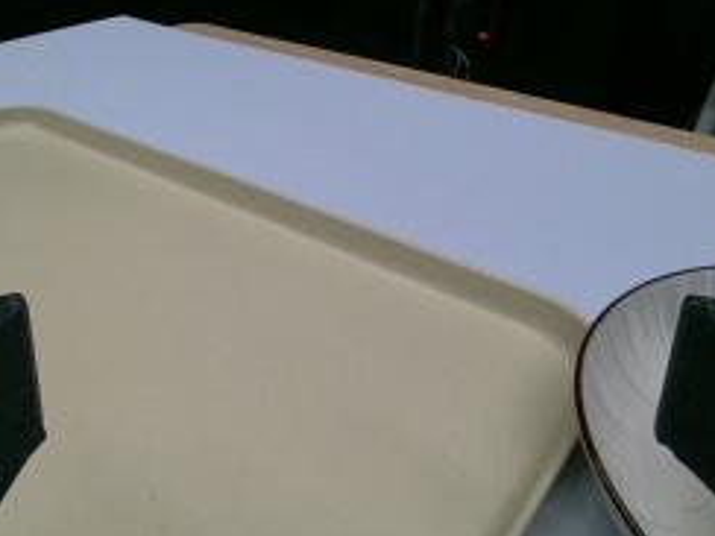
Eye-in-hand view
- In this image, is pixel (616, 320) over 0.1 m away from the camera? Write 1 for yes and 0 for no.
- 1
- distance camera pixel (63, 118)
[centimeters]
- 37.3 cm
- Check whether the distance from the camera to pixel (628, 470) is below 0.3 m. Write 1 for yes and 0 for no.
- 1
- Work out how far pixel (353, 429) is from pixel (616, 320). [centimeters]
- 8.7 cm
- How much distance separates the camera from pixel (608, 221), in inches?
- 12.9 in
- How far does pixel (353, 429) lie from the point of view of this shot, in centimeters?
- 19.8 cm
